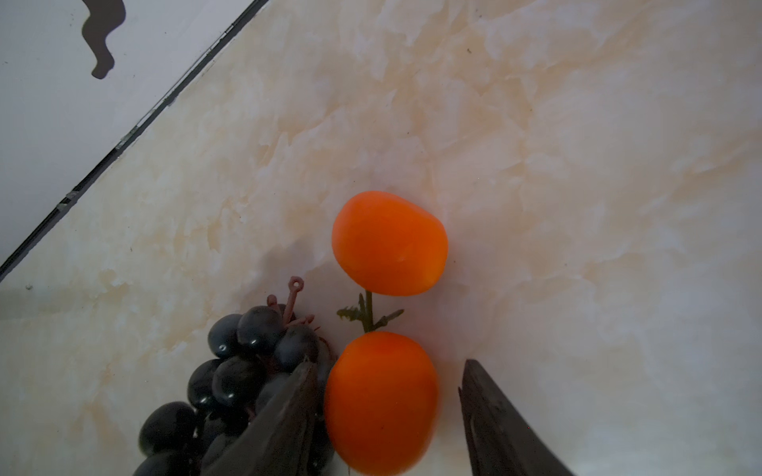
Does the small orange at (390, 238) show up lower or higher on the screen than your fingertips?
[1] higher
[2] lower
[1]
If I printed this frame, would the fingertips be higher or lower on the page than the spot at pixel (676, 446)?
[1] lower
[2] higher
[2]
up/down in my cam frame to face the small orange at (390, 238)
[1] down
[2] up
[2]
